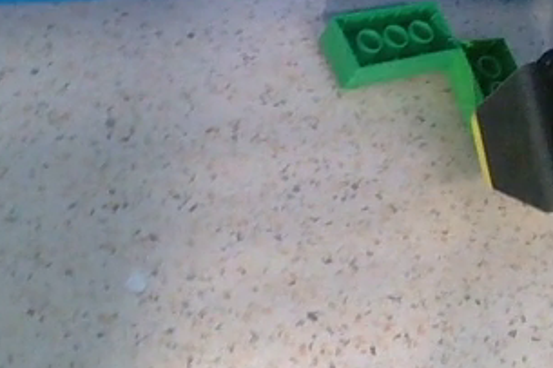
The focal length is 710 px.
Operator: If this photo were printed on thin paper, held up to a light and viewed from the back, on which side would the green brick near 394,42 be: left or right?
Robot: Left
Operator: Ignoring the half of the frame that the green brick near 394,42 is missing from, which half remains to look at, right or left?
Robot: Right
